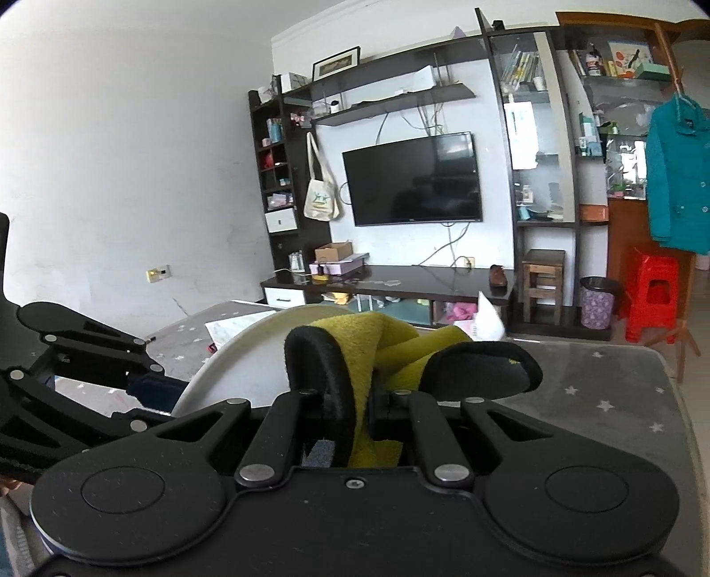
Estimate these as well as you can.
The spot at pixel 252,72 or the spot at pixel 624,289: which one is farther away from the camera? spot at pixel 252,72
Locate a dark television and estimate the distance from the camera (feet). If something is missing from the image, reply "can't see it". 413,178, 7.4 feet
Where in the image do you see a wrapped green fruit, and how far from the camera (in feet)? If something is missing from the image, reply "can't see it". can't see it
